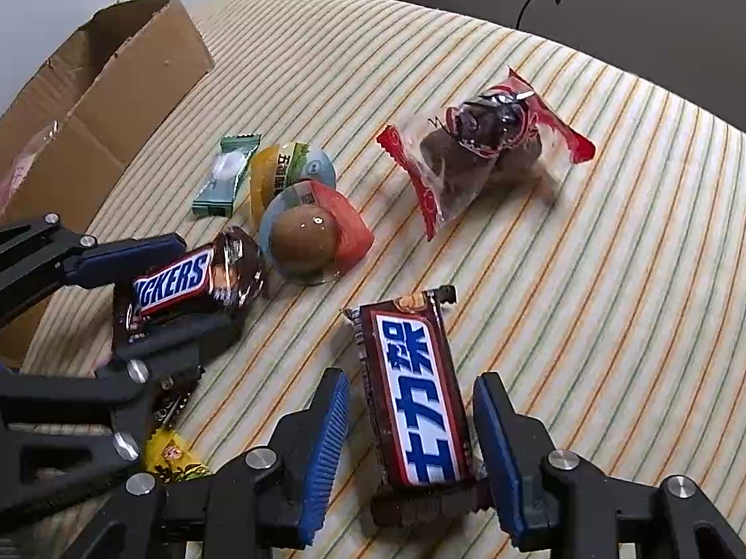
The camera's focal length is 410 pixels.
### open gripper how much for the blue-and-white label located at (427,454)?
1.7 cm

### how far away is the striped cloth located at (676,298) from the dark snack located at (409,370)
10.5 cm

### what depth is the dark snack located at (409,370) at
11.7 cm

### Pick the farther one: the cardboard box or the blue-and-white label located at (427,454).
The cardboard box

